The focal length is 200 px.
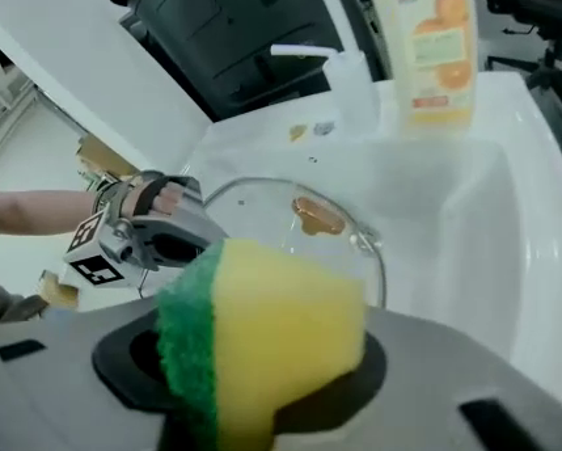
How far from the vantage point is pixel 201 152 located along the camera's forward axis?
492 mm

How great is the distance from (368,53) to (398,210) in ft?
1.301

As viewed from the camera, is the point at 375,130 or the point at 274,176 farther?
the point at 274,176

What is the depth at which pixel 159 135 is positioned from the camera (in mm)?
432

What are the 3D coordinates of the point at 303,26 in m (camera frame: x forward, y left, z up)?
(0.317, -0.075, 0.436)

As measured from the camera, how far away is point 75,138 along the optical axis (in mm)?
1817

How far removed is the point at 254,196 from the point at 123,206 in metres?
0.278

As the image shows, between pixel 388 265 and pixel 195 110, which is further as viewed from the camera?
pixel 195 110

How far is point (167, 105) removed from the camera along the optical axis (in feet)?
1.398

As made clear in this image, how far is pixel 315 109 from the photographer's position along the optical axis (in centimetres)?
34.1

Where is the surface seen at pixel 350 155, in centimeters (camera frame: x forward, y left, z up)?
(31.2, -11.7, 11.1)

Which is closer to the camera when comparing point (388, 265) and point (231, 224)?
point (388, 265)

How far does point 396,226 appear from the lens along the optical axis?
1.152 ft

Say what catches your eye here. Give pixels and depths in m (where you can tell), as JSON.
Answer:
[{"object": "lid", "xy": [342, 252], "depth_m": 0.378}, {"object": "sponge", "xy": [269, 319]}]

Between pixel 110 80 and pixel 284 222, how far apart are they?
1.797ft

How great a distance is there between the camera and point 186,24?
0.299 meters

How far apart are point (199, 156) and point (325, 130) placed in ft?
1.134

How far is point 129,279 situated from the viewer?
0.204 meters
